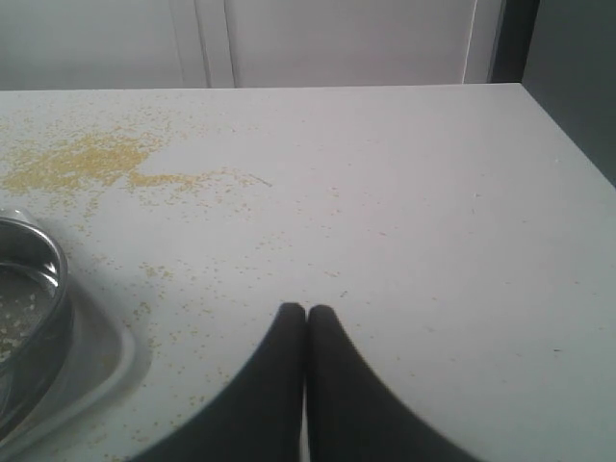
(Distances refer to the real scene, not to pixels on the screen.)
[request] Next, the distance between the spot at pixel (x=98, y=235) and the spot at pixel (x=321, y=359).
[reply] ~38.6 cm
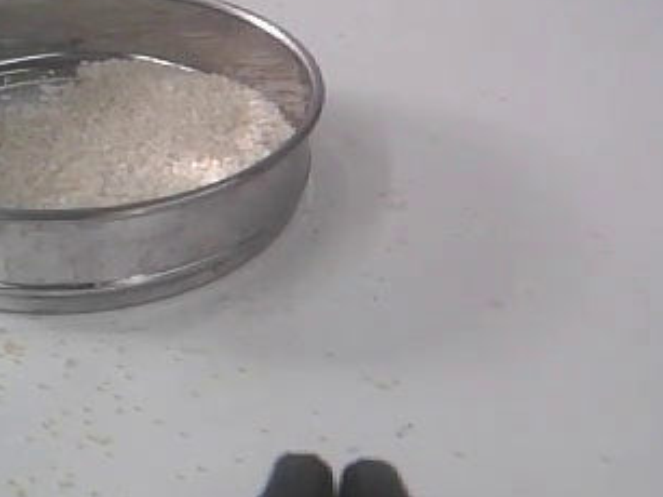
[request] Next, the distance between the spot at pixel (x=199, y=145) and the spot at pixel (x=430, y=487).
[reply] ~20.4 cm
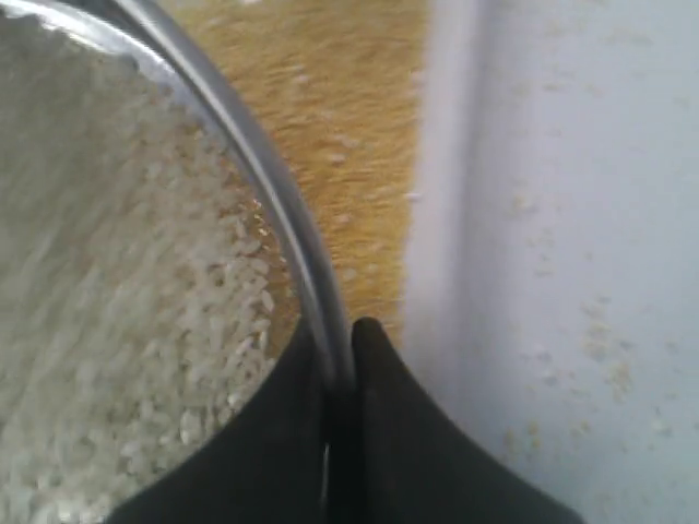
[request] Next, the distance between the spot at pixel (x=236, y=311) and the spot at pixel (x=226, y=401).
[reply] ~2.3 cm
